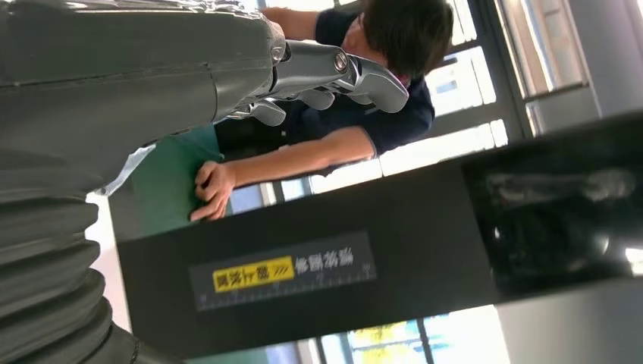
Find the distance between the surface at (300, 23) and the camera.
roughly 78.4 centimeters
